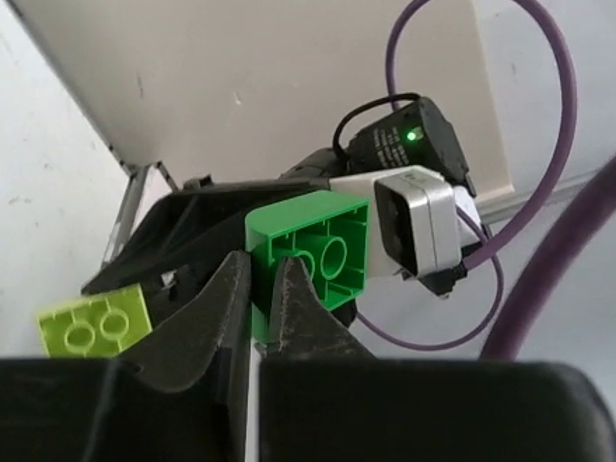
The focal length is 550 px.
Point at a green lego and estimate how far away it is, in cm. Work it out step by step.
Location: (102, 325)
Edges: (42, 341), (148, 314)
Span in pixels = √((148 − 42)² + (341 − 314)²) = 109 px
Actual span ≈ 4.7 cm
Distance = focal length × actual span / span in pixels = 550 × 4.7 / 109 = 23.7 cm
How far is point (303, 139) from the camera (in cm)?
91.1
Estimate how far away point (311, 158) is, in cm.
37.9
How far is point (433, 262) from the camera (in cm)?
25.0
